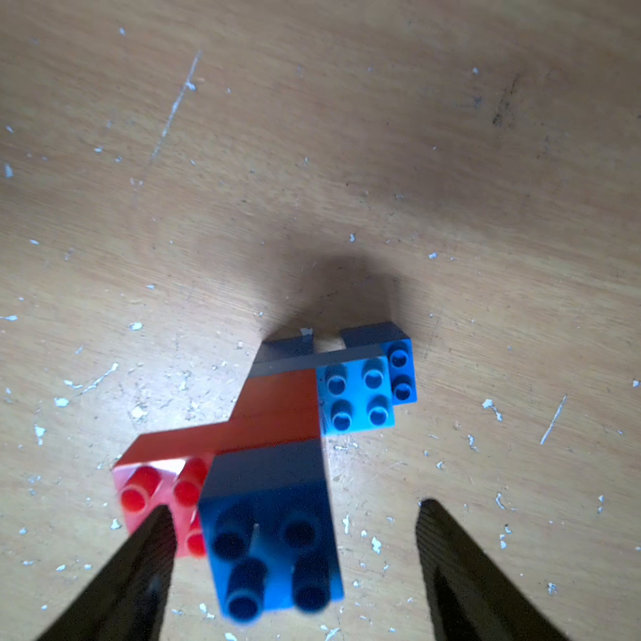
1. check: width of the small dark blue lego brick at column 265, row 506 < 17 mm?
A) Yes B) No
B
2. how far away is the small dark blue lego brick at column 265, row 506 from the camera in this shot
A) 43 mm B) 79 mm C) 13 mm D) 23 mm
B
